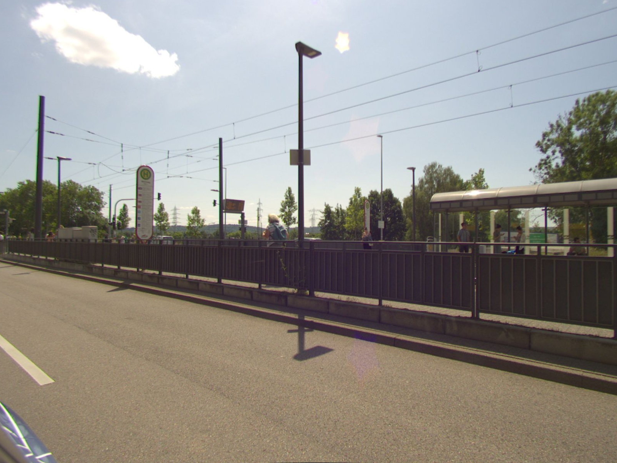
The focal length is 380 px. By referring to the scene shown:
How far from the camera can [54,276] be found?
14.7 m

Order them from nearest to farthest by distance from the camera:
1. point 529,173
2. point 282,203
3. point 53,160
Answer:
point 53,160
point 529,173
point 282,203

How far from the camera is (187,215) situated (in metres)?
67.5

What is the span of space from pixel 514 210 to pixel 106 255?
15978 mm

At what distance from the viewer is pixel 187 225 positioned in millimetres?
68851

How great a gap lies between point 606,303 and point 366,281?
3017mm

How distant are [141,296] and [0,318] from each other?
2.78 metres

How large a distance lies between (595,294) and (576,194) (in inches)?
442

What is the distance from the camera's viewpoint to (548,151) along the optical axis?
42.9 m

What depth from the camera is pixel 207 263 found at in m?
8.89

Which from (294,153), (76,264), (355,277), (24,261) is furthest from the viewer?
(24,261)

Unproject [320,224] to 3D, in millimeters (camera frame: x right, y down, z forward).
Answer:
(2529, -1334, 78819)

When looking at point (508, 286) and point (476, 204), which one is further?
point (476, 204)

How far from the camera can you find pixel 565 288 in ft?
13.6

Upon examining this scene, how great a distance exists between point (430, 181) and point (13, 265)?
6029 centimetres

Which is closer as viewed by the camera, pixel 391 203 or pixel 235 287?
pixel 235 287

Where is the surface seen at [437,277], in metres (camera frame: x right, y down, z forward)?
(1.75, 0.60, 5.18)

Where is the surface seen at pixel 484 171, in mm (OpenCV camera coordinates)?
(16205, -5352, 34950)

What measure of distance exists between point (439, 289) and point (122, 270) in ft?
36.6

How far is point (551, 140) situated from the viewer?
43455 mm

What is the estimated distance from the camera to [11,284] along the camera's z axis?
497 inches

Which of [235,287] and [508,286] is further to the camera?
[235,287]

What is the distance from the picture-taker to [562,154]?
4351 centimetres
